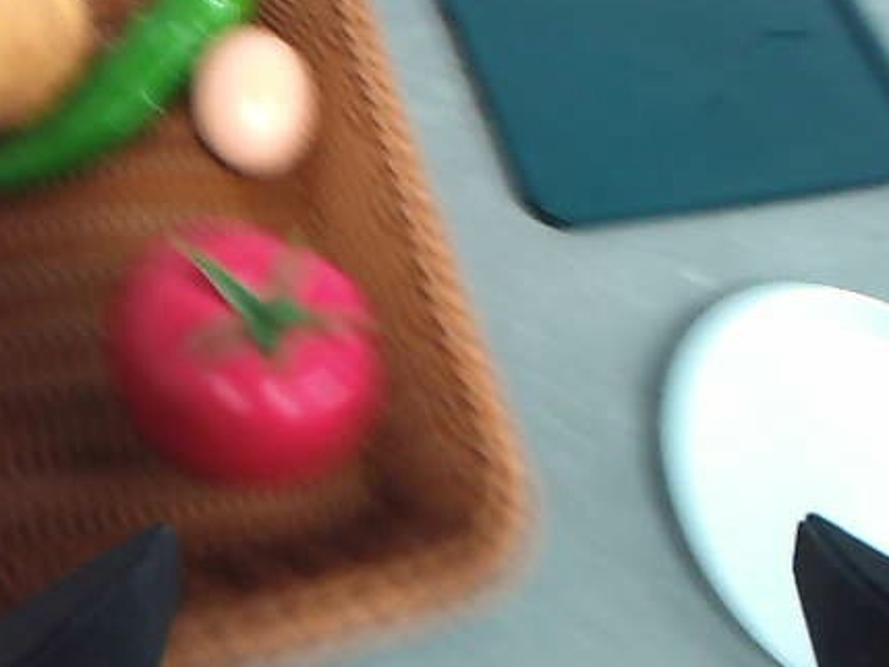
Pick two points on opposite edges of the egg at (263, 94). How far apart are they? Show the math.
Physical size ≈ 5.0 cm
Edges: (209, 149), (300, 58)
Apparent size = √((300 − 209)² + (149 − 58)²) = 129 px
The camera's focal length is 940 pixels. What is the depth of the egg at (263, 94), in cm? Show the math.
Distance from the camera = focal length × physical size / apparent size = 940 × 5.0 / 129 = 36.4 cm
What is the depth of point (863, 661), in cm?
10.3
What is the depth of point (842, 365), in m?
0.438
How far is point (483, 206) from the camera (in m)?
0.427
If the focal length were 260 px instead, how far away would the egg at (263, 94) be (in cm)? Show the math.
Distance from the camera = focal length × physical size / apparent size = 260 × 5.0 / 129 = 10.1 cm
